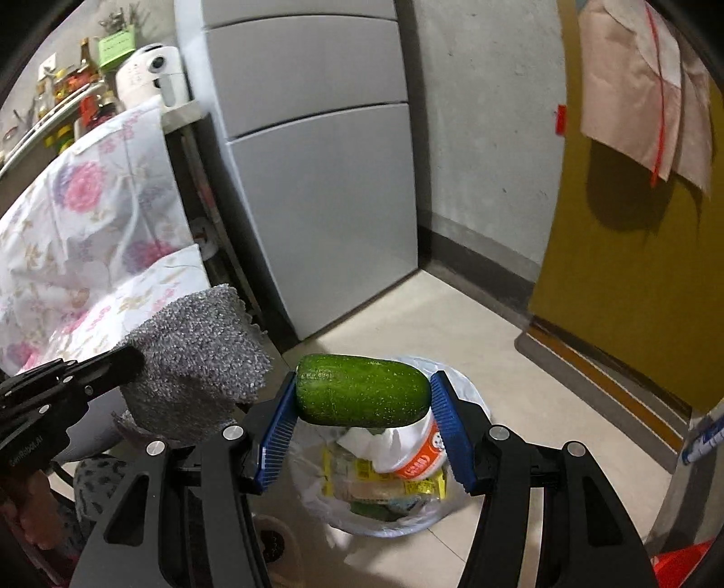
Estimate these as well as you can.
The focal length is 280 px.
From this vantage point, how far off is the fridge at (317,203)? Measure in cm. A rough figure will do. Leave out the unit.
63
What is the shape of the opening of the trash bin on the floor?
Round.
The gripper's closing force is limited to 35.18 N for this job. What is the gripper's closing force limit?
The closing force limit is 35.18 N.
How far is the point at (347,163) from me, looking through this camera? Measure in cm. A rough figure will do. Leave out the unit.
62
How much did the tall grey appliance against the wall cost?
Can't tell from the photo.
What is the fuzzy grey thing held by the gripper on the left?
It is a grey cloth.
I'd like the distance from the camera to the green gourd at (362,391). Measure in cm. A rough figure will do. Leave out the unit.
11
